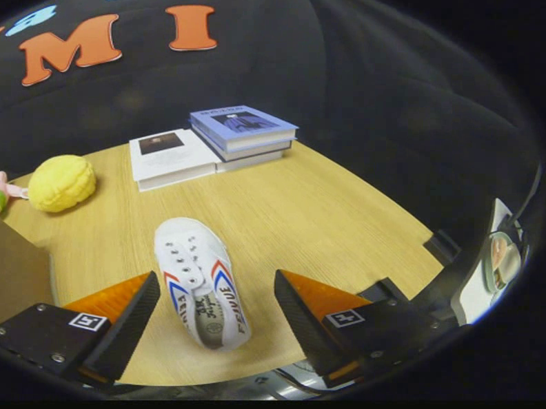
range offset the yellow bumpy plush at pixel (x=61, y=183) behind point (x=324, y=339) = 187 mm.
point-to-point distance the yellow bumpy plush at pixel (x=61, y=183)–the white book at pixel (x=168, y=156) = 235 mm.
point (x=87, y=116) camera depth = 474 mm.
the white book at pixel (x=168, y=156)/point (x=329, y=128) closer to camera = The white book at pixel (x=168, y=156).
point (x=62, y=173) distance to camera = 267 mm.
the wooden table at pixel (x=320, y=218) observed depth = 353 mm.
